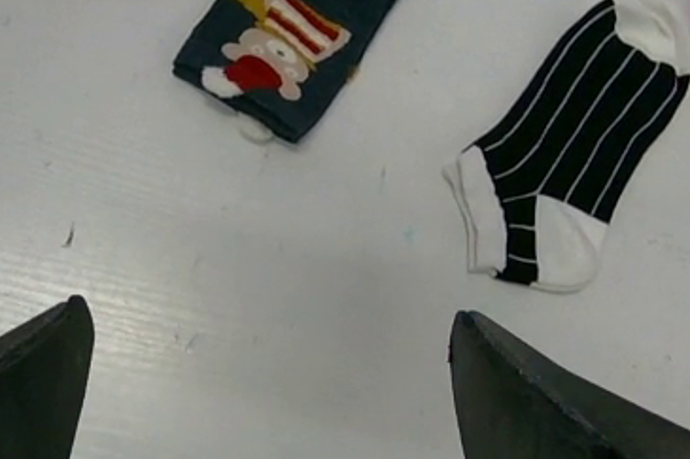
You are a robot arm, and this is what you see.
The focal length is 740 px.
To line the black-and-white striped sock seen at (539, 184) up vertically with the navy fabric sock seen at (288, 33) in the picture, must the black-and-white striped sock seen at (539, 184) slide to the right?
No.
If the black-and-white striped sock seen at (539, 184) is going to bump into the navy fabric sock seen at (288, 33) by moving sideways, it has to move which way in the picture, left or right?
Left.
